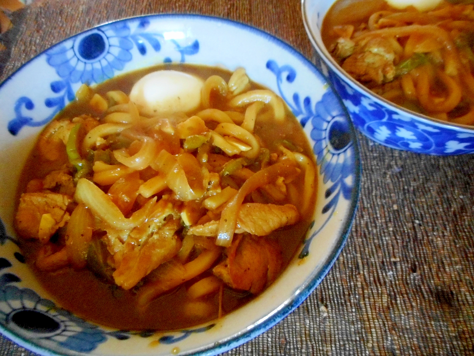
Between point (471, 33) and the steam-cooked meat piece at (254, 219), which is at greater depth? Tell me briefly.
Point (471, 33) is further away.
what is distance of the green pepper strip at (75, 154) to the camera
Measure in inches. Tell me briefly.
It's roughly 10.7 inches from the lens.
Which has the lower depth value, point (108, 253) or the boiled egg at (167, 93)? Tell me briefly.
It looks like point (108, 253) is nearer.
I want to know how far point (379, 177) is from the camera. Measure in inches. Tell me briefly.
About 12.0 inches.
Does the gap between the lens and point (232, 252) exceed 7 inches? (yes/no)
yes
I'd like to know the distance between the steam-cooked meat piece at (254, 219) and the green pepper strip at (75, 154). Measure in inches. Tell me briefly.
roughly 4.5 inches
